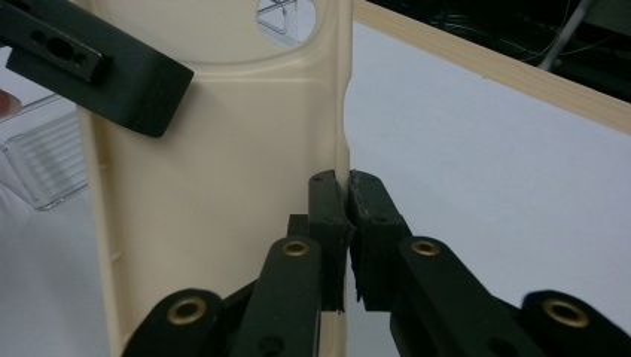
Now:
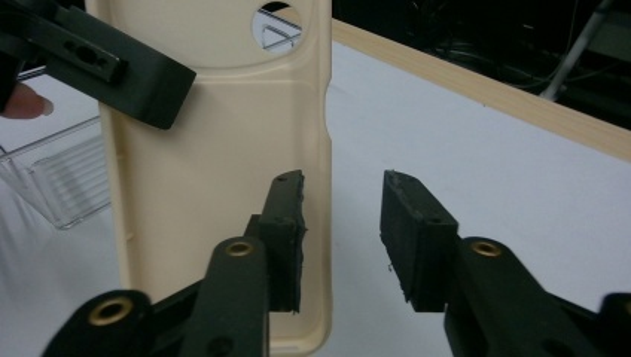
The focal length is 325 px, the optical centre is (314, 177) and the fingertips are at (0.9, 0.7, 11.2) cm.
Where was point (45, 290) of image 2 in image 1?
[26, 277]
